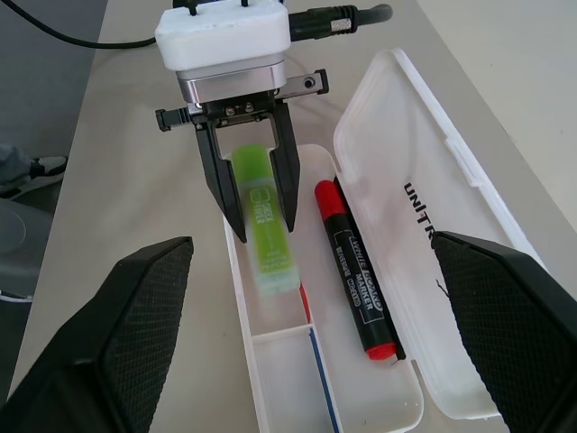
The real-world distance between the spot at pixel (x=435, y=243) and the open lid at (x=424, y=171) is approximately 3.6 inches.
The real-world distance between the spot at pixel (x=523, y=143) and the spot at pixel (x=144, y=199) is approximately 11.8 inches.
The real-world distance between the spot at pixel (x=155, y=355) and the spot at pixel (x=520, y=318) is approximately 2.8 inches.
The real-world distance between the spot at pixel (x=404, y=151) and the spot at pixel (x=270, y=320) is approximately 4.7 inches.
